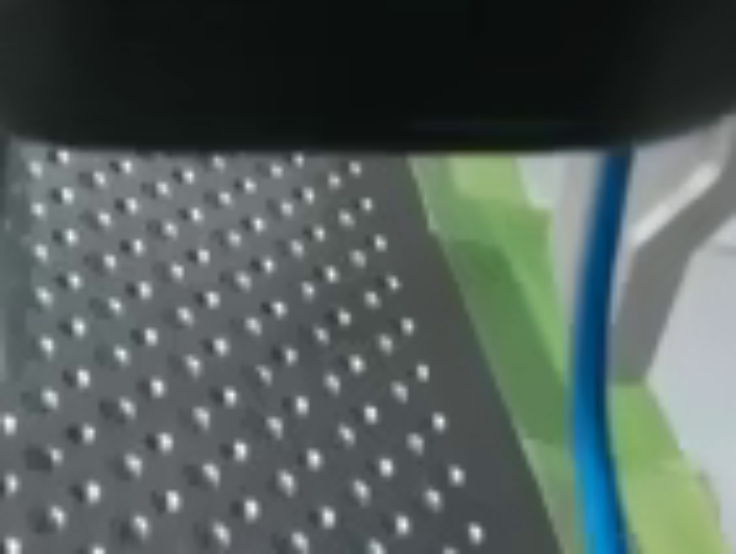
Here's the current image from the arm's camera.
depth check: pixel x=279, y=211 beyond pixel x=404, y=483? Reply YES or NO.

YES.

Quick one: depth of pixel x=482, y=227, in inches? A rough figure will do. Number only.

21

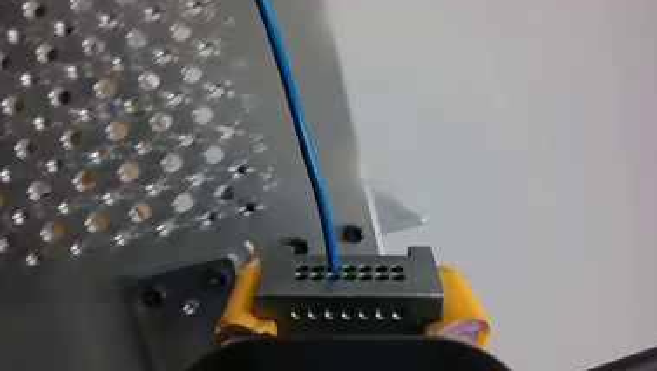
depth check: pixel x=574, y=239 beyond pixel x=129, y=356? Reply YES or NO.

YES.

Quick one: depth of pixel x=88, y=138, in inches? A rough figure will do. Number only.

10

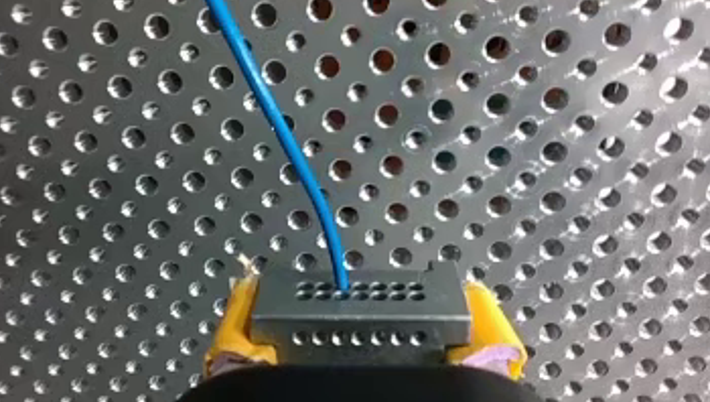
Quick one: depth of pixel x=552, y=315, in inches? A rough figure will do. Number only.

10

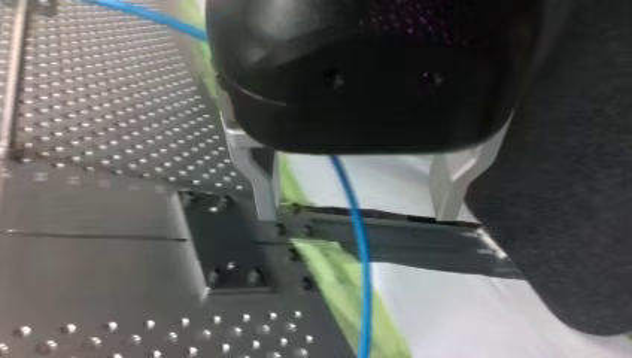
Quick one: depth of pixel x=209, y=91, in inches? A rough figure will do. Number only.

21

